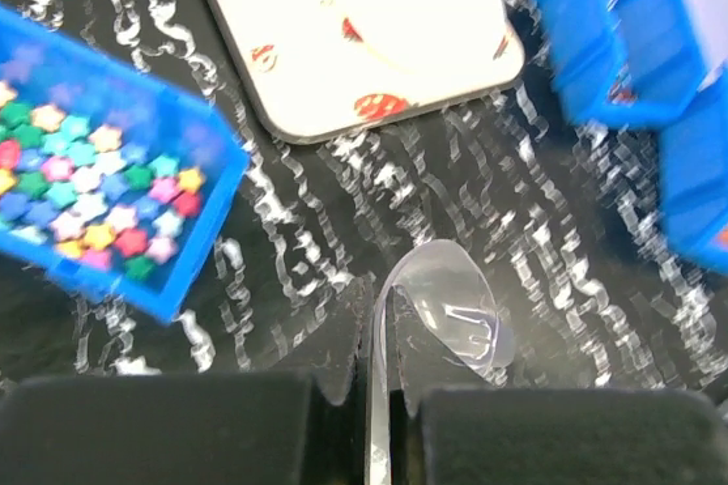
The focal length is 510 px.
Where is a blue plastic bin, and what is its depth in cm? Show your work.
Position in the image: (647, 37)
Edges: (550, 45), (681, 0)
Size in pixels = sqrt((681 - 550)**2 + (45 - 0)**2) = 139 px
Real size ~ 17.6 cm
Distance from the camera = focal length * real size / size in pixels = 510 * 17.6 / 139 = 64.6 cm
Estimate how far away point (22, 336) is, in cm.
39.4
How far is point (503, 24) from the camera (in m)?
0.621
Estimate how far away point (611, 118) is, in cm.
65.2
